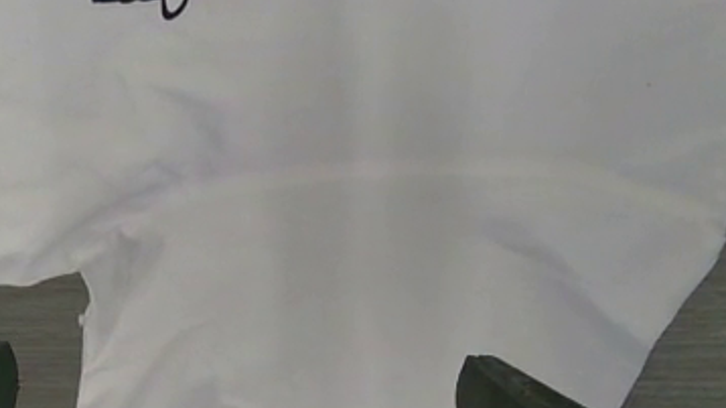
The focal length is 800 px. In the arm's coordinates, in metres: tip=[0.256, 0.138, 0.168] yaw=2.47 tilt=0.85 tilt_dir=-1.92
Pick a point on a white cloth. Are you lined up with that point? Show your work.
White cloth: at (376, 165)
Where the gripper would land if lowered straight down: (381, 291)
Error right in the picture ≈ -0.002 m
Error up in the picture ≈ 0.046 m
Picture right, in the arm's axes = (cos(yaw), sin(yaw)) = (cos(2.47), sin(2.47)) = (-0.783, 0.622)
Picture up, in the arm's axes = (-sin(yaw), cos(yaw)) = (-0.622, -0.783)
Move = error right · picture right + error up · picture up = -0.002 · (-0.783, 0.622) + 0.046 · (-0.622, -0.783) = (-0.027, -0.037) m
New position = tip + move = (0.256, 0.138) + (-0.027, -0.037) = (0.229, 0.101) m
Length of the move = √((-0.027)² + (-0.037)²) = 0.046 m
Lined up (within 0.02 m)? 0.046 ≥ 0.02, so no
